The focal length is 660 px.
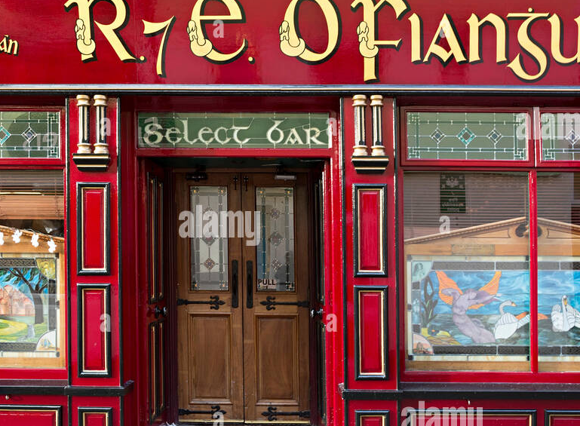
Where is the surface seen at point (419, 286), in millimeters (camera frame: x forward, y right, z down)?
(6052, 1155, 672)

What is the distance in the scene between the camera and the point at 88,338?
5491 millimetres

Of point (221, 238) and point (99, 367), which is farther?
point (221, 238)

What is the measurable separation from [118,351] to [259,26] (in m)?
3.03

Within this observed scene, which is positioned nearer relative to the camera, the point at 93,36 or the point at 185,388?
the point at 93,36

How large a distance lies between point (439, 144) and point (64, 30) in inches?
133

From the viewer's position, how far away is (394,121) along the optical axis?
5869 mm

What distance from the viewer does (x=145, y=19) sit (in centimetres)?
559

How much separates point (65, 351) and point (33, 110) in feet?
7.07

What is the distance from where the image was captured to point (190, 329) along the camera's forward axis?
6924 millimetres

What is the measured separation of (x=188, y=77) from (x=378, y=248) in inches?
86.5

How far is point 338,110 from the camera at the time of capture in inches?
234

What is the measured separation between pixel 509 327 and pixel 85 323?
3.76 metres

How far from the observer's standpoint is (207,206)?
23.0ft

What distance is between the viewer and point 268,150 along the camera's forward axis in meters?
5.91

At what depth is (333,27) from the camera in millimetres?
5738

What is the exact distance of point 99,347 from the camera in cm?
548

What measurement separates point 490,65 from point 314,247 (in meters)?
2.40

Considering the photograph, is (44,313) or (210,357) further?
(210,357)

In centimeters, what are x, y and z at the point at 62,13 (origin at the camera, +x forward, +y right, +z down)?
(550, -192, -168)

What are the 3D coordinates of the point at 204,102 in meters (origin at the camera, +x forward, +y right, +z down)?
(5.79, -0.75, -0.96)
